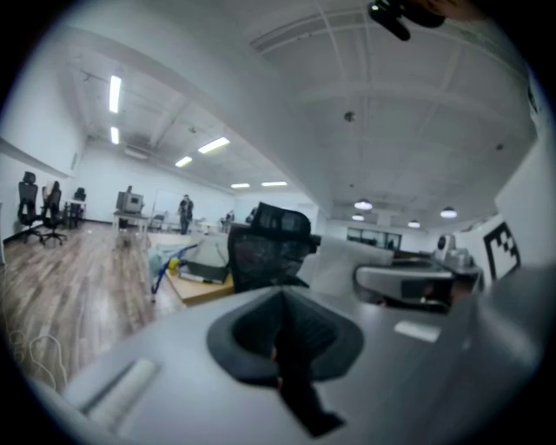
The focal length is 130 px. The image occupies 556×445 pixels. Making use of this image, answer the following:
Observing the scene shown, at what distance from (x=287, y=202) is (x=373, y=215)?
14.630ft

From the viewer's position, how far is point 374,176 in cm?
362.5

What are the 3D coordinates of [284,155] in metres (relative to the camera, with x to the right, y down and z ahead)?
(0.112, -1.190, 2.146)

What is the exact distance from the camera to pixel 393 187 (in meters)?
3.824

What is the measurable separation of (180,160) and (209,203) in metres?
2.135

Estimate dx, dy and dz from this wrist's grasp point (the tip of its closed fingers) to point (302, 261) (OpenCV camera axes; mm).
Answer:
(134, 170, 622)

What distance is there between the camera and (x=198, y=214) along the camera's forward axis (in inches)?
191.16

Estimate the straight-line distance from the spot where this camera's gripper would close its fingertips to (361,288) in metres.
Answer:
0.095

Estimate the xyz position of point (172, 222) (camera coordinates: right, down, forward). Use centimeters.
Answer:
(-366.0, -2.1, 381.0)

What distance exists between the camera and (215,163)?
4.282m

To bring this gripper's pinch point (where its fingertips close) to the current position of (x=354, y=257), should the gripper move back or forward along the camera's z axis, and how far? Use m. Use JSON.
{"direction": "forward", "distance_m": 0.033}

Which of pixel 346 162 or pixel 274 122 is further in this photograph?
pixel 346 162

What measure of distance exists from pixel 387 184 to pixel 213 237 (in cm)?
551.3

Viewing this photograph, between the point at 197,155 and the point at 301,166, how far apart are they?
3.581 meters

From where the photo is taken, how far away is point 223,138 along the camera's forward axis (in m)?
2.635

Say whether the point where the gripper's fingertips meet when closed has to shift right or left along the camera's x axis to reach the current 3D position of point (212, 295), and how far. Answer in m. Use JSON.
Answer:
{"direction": "left", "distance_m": 0.263}

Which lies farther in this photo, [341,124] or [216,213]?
[216,213]

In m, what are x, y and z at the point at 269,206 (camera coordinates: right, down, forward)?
(-0.044, -0.086, 0.682)

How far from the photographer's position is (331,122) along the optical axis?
92.74 inches

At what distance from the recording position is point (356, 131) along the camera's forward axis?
236.4cm

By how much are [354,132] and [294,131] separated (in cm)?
152.0

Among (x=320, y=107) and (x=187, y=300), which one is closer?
(x=187, y=300)

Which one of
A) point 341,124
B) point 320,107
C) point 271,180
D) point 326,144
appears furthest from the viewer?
point 271,180

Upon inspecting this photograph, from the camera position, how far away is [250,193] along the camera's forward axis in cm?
618.1

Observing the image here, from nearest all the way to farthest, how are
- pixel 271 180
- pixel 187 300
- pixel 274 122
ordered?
pixel 187 300 → pixel 274 122 → pixel 271 180

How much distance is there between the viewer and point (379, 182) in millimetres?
3888

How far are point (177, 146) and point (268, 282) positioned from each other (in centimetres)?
499.0
